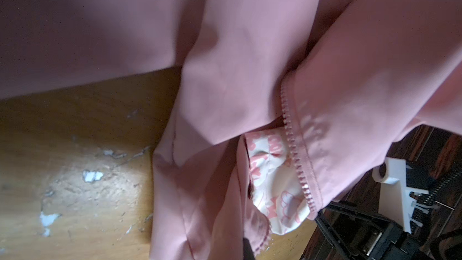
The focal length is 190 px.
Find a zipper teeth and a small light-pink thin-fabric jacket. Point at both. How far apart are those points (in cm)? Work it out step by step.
Zipper teeth: at (290, 137), depth ≈ 10.0 cm
Small light-pink thin-fabric jacket: at (393, 71), depth ≈ 8.8 cm
Offset in the image plane ≈ 5.3 cm
Depth offset = 10.0 - 8.8 = 1.2 cm
Total distance = √(offset in the image plane² + depth offset²) = √(5.3² + 1.2²) = 5.4 cm
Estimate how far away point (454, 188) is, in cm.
51.4
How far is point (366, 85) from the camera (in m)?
0.091
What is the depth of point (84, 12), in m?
0.069
